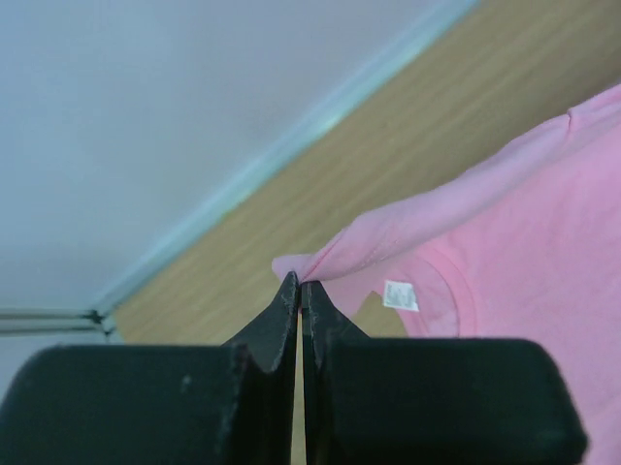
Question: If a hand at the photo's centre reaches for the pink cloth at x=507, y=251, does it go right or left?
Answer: right

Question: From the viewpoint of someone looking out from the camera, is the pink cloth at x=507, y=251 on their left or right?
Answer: right

